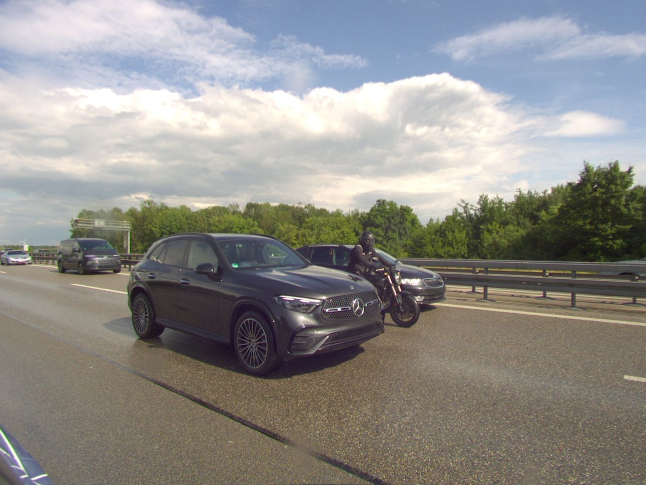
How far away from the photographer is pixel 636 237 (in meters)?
28.4

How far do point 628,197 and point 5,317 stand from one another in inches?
1371

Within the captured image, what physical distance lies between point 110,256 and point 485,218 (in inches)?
1854

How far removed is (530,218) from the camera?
54.3 m

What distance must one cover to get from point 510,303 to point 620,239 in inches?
1002

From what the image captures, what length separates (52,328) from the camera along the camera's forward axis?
7.52m

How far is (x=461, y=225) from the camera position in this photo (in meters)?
63.4

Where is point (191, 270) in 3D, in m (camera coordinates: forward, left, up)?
(5.42, 1.76, -0.36)

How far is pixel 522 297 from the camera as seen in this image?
11416mm

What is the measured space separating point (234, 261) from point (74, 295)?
858cm

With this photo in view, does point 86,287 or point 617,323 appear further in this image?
point 86,287

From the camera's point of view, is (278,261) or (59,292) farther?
(59,292)

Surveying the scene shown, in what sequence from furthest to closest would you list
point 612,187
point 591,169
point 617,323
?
point 591,169 > point 612,187 > point 617,323

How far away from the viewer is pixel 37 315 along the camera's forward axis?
29.4 ft

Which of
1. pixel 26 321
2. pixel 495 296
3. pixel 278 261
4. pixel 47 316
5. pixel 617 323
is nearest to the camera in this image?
pixel 278 261

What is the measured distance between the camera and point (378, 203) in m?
72.9

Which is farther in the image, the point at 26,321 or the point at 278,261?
the point at 26,321

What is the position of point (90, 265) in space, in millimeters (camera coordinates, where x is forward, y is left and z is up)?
(21567, 12370, -1186)

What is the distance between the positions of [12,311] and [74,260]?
13712mm

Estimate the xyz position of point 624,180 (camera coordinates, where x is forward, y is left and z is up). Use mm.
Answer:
(28612, -21570, 4311)

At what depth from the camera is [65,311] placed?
372 inches

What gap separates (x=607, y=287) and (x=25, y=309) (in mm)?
13372

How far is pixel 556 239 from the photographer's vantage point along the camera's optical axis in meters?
31.5
